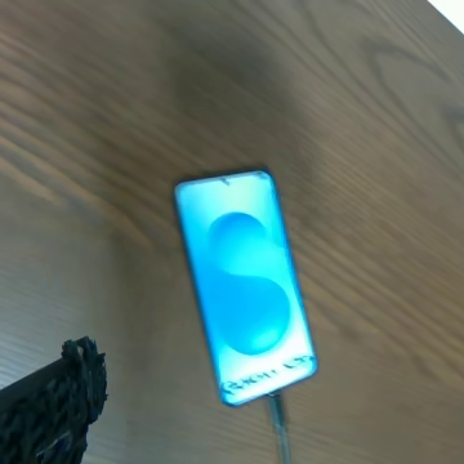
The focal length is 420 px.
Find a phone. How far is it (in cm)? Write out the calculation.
Pixel: (261, 347)
Endpoints: (221, 175), (271, 391)
Size in pixels = √((271 − 221)² + (391 − 175)²) = 222 px
Physical size ≈ 15.7 cm
Distance = focal length × physical size ÷ size in pixels = 420 × 15.7 ÷ 222 = 29.7 cm
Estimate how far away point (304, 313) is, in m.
0.316
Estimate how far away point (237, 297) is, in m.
0.291
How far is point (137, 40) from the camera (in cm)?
28.8
